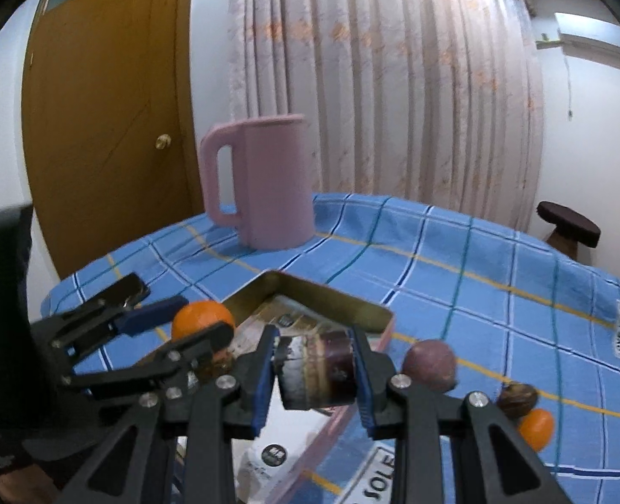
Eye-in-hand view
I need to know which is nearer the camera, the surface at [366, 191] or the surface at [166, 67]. surface at [166, 67]
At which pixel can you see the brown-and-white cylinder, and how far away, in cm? [317, 376], 9.1 cm
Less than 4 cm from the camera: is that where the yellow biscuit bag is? Not found
